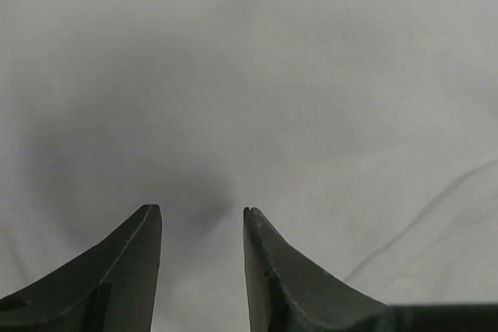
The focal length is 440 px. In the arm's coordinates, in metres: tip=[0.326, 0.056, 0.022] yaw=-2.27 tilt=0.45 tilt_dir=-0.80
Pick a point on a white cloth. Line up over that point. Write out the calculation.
White cloth: at (331, 49)
Going straight down, the gripper lands at: (200, 191)
Error right in the picture ≈ 0.044 m
Error up in the picture ≈ 0.053 m
Picture right, in the arm's axes = (cos(yaw), sin(yaw)) = (cos(-2.27), sin(-2.27)) = (-0.644, -0.765)
Picture up, in the arm's axes = (-sin(yaw), cos(yaw)) = (0.765, -0.644)
Move = error right × picture right + error up × picture up = 0.044 × (-0.644, -0.765) + 0.053 × (0.765, -0.644) = (0.012, -0.068) m
New position = tip + move = (0.326, 0.056) + (0.012, -0.068) = (0.338, -0.012) m
Distance to move = √(0.012² + (-0.068)²) = 0.069 m
Lined up already (within 0.02 m)? 0.069 ≥ 0.02, so no
